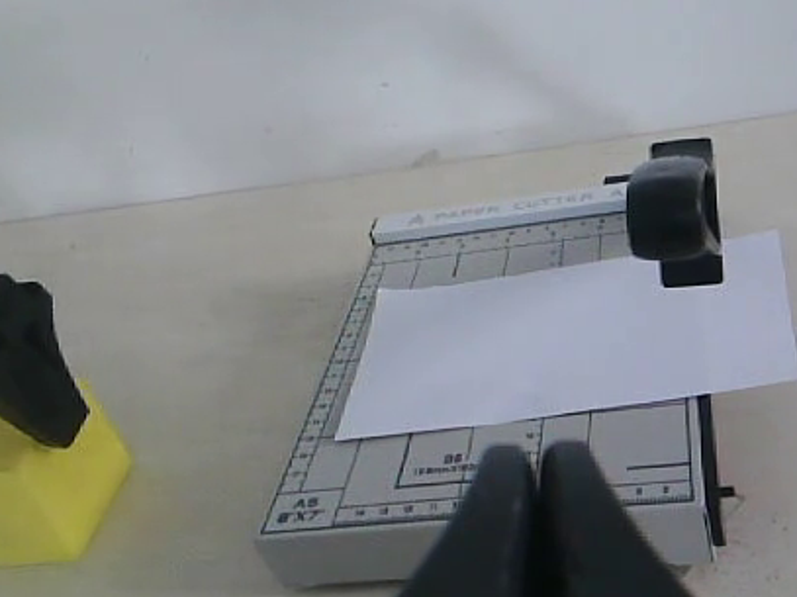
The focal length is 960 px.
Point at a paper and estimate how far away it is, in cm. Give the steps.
Position in the image: (549, 343)
Opposite edges: (357, 370), (787, 306)
Apparent size = √((787 − 357)² + (370 − 306)²) = 435 px
True size ≈ 20.5 cm
Distance from the camera = focal length × true size ÷ apparent size = 960 × 20.5 ÷ 435 = 45.2 cm
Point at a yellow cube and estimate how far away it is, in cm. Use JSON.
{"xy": [4, 500], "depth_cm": 43.5}
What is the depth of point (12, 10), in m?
0.67
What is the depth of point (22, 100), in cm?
71.7
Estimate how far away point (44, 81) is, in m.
0.70
